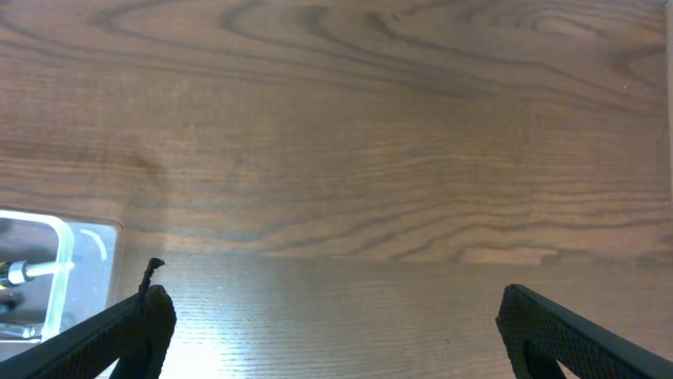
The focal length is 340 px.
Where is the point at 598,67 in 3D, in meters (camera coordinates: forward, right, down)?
(0.427, 0.336, -0.152)

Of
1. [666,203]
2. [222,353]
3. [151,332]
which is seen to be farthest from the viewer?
[666,203]

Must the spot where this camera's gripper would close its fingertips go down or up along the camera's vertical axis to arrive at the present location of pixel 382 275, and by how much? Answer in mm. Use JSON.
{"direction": "down", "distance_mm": 62}

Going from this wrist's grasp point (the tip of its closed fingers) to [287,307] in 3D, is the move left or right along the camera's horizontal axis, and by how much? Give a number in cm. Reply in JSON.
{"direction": "left", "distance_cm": 4.9}

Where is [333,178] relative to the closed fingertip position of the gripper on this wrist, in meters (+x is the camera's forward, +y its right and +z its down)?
(0.287, 0.001, -0.045)

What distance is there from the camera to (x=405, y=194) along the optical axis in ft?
1.274

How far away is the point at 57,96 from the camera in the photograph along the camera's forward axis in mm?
361

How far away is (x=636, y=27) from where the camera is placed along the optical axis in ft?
1.432

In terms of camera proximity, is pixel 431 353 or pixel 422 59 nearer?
pixel 431 353

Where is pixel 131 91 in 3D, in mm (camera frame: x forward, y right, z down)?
(369, -219, -105)

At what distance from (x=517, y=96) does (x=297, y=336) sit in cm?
38.0

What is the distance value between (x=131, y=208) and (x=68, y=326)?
0.132 metres

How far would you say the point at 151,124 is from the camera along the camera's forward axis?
0.368 metres

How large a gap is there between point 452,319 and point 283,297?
0.625 ft

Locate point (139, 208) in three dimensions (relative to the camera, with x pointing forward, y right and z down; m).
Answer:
(0.359, -0.206, 0.022)

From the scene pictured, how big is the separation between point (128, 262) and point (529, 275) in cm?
44.4

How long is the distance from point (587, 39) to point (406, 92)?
250 mm

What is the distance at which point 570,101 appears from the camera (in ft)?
1.375

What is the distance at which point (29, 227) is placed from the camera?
0.347m

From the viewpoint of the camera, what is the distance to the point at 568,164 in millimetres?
411

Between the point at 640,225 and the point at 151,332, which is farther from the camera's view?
the point at 640,225

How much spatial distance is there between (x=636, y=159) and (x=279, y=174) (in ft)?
1.445

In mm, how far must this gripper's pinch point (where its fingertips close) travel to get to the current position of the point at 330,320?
294

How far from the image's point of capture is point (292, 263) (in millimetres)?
370

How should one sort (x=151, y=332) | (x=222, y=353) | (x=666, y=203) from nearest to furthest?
(x=151, y=332) → (x=222, y=353) → (x=666, y=203)

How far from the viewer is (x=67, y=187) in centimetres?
35.4

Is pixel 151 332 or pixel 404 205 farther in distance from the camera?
pixel 404 205
